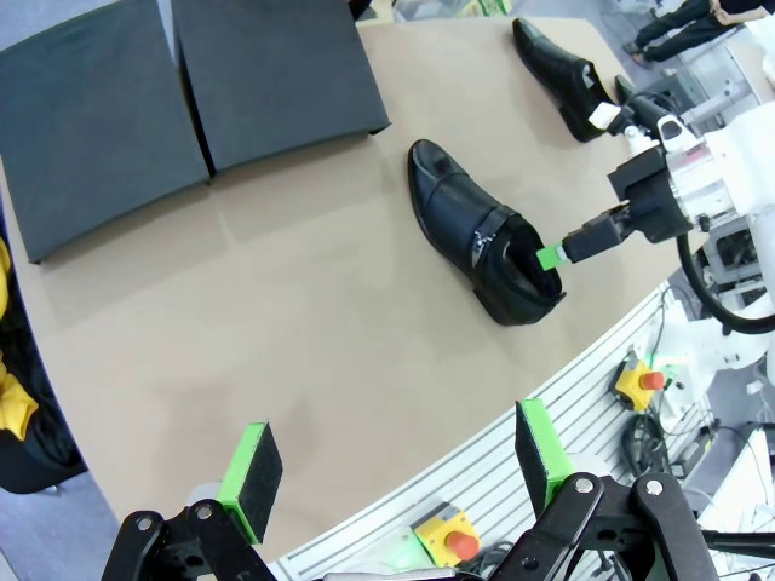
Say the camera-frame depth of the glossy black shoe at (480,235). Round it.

0.50 metres or so.

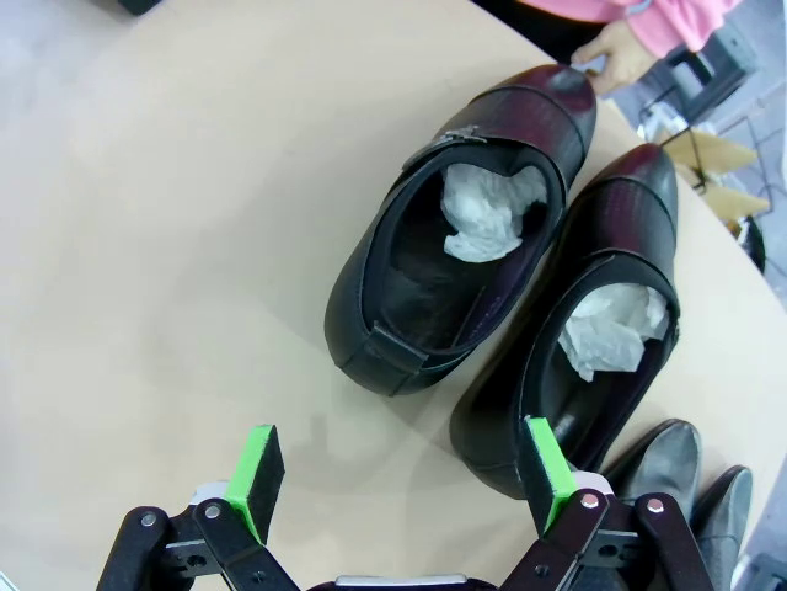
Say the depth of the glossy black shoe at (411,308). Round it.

0.23 metres or so.

